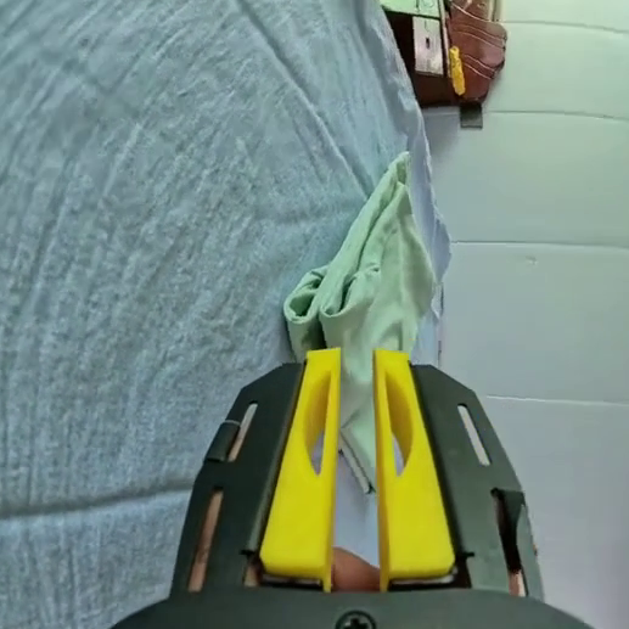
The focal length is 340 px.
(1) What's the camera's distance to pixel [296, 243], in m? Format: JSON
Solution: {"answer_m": 0.257}
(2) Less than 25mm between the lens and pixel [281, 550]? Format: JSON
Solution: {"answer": false}
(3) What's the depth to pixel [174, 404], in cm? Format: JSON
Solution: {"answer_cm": 15.4}
